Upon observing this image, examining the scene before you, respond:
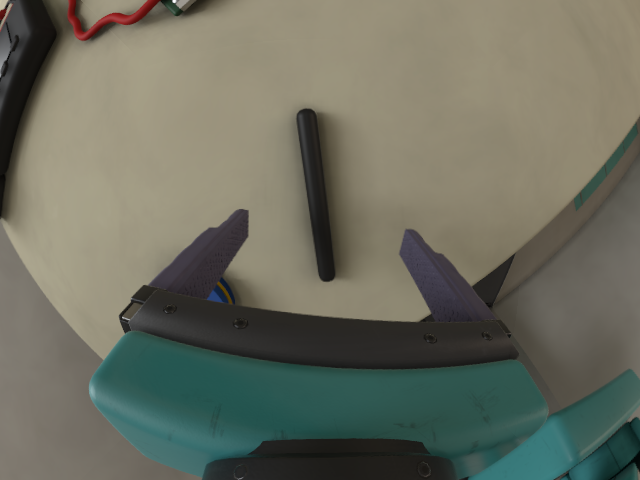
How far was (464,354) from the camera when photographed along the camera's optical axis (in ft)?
0.213

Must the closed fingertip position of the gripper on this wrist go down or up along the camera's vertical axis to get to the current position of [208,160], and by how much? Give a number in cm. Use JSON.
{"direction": "up", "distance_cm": 7.1}

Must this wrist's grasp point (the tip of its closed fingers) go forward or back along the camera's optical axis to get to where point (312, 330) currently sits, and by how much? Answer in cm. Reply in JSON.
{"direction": "back", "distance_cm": 13.6}

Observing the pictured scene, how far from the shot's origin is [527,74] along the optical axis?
17.5cm

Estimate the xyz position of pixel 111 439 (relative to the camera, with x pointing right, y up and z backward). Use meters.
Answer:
(-1.163, -1.113, -0.769)

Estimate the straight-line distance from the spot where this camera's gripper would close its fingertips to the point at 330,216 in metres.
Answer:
0.043

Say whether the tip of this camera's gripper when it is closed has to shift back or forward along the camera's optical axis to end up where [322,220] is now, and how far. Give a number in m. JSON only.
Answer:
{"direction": "forward", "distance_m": 0.023}

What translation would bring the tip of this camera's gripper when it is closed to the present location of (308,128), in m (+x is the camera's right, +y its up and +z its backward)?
(-0.015, 0.086, 0.009)

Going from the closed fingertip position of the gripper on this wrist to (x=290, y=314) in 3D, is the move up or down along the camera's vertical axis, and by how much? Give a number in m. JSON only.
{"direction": "down", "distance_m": 0.029}

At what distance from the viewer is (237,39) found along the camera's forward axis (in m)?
0.179

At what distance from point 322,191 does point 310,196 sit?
11 millimetres

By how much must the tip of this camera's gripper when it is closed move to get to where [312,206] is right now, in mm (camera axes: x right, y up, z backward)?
(-12, 24, -19)

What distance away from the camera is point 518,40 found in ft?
0.523

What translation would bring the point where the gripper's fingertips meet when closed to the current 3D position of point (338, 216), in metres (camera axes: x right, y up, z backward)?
(0.013, 0.017, -0.040)

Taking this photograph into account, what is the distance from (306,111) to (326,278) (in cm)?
15.8

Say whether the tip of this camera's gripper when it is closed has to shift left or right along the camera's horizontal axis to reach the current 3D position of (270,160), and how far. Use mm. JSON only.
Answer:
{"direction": "left", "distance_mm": 51}

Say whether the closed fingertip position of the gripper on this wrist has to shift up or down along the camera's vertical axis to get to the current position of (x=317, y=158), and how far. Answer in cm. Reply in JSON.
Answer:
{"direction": "up", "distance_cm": 6.3}

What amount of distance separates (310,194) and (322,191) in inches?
0.43

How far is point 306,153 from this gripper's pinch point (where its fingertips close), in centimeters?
6.9

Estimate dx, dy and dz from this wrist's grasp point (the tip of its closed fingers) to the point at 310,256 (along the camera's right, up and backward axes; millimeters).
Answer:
(-15, -23, -57)
